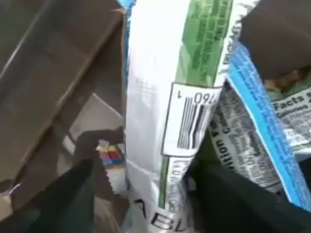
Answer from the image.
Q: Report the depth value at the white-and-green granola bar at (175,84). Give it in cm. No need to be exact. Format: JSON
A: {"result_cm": 9}
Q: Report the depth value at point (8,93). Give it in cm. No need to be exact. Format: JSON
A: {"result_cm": 15}
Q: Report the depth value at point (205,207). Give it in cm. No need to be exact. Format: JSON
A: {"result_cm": 10}
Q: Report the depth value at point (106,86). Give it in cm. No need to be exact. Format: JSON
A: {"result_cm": 15}
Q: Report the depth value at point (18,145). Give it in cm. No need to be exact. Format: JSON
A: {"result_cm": 16}
